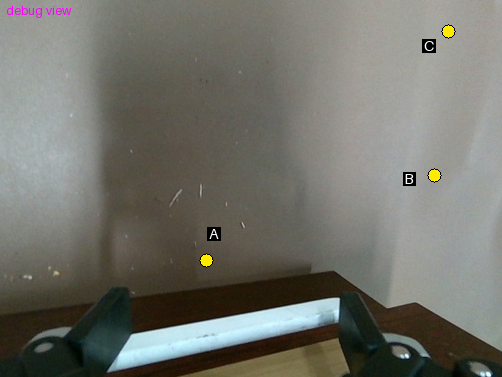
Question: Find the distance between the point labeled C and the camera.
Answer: About 35.6 centimetres.

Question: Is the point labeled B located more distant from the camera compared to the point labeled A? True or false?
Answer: True.

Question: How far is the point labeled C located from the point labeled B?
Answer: About 14.7 centimetres.

